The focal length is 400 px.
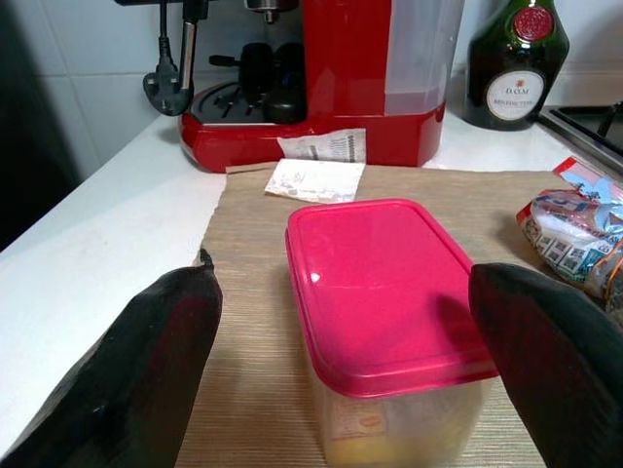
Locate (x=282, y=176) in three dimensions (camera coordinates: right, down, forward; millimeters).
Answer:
(-25, -49, 332)

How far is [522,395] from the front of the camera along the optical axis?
0.078 m

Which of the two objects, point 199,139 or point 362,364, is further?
point 199,139

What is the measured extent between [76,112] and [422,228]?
1.895ft

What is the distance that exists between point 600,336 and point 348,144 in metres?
0.300

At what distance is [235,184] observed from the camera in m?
0.333

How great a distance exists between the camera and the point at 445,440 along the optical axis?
5.23 inches

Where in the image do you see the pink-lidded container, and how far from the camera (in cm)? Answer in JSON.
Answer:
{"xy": [384, 292], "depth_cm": 12.9}

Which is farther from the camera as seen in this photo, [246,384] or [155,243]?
[155,243]

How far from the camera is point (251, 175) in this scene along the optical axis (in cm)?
34.3

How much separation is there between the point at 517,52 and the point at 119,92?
1.634ft

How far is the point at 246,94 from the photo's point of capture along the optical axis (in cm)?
44.2

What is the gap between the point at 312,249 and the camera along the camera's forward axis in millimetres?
150

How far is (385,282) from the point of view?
0.437ft

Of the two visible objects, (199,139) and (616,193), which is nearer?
(616,193)

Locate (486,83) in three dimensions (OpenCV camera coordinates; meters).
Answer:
(0.195, -0.170, 0.434)

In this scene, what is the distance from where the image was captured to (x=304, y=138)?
342mm

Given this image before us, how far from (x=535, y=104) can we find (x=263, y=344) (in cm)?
41.7
